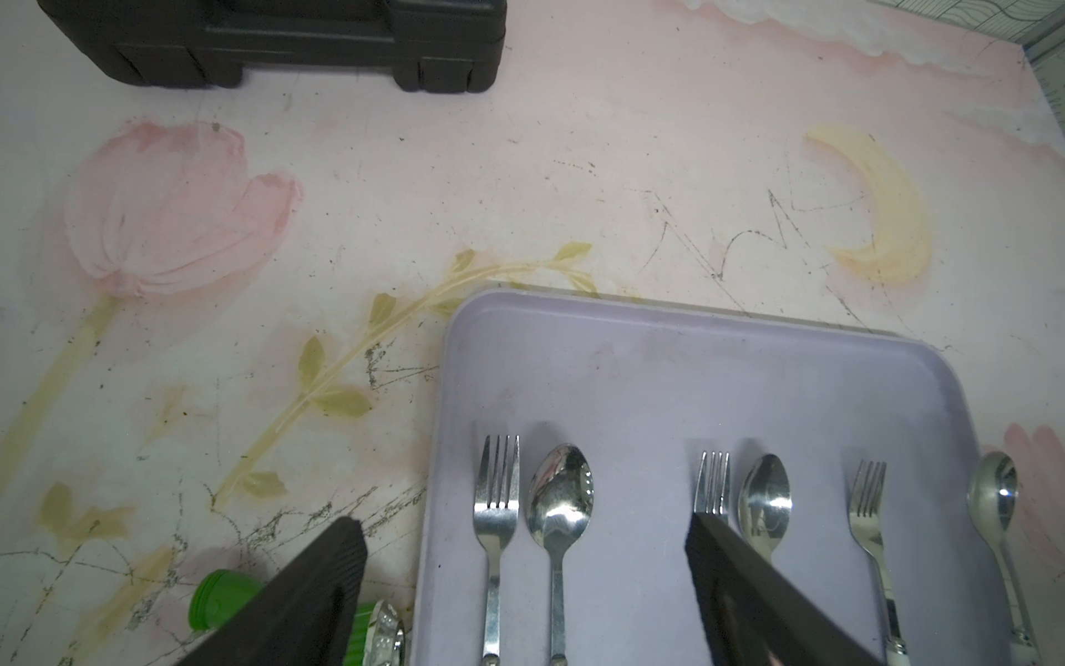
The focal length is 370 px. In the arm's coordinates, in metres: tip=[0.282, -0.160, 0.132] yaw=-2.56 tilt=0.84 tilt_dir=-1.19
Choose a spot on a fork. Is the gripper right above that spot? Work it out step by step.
Fork: pixel (497, 491)
Spot straight below the gripper: (483, 502)
Offset right in the picture ~ 0.007 m
Offset up in the picture ~ 0.005 m
Picture right, in the arm's axes = (cos(yaw), sin(yaw)) = (cos(-2.56), sin(-2.56)) = (-0.836, -0.549)
Picture up, in the arm's axes = (-sin(yaw), cos(yaw)) = (0.549, -0.836)
Move = offset right * picture right + offset up * picture up = 0.007 * (-0.836, -0.549) + 0.005 * (0.549, -0.836) = (-0.003, -0.008) m
Target = tip + move = (0.282, -0.160) + (-0.003, -0.008) = (0.279, -0.168) m
Distance to move = sqrt((-0.003)**2 + (-0.008)**2) = 0.009 m
Lined up (within 0.02 m)? 0.009 < 0.02, so yes
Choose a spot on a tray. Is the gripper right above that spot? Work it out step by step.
Tray: pixel (649, 384)
Spot straight below the gripper: (483, 502)
Offset right in the picture ~ 0.104 m
Offset up in the picture ~ 0.062 m
Picture right, in the arm's axes = (cos(yaw), sin(yaw)) = (cos(-2.56), sin(-2.56)) = (-0.836, -0.549)
Picture up, in the arm's axes = (-sin(yaw), cos(yaw)) = (0.549, -0.836)
Move = offset right * picture right + offset up * picture up = 0.104 * (-0.836, -0.549) + 0.062 * (0.549, -0.836) = (-0.053, -0.109) m
Target = tip + move = (0.282, -0.160) + (-0.053, -0.109) = (0.229, -0.269) m
Distance to move = sqrt((-0.053)**2 + (-0.109)**2) = 0.121 m
Lined up (within 0.02 m)? 0.121 >= 0.02, so no
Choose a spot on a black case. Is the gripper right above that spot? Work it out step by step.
Black case: pixel (153, 43)
Spot straight below the gripper: (483, 502)
Offset right in the picture ~ -0.186 m
Offset up in the picture ~ 0.216 m
Picture right, in the arm's axes = (cos(yaw), sin(yaw)) = (cos(-2.56), sin(-2.56)) = (-0.836, -0.549)
Picture up, in the arm's axes = (-sin(yaw), cos(yaw)) = (0.549, -0.836)
Move = offset right * picture right + offset up * picture up = -0.186 * (-0.836, -0.549) + 0.216 * (0.549, -0.836) = (0.274, -0.078) m
Target = tip + move = (0.282, -0.160) + (0.274, -0.078) = (0.556, -0.238) m
Distance to move = sqrt(0.274**2 + (-0.078)**2) = 0.285 m
Lined up (within 0.02 m)? 0.285 >= 0.02, so no
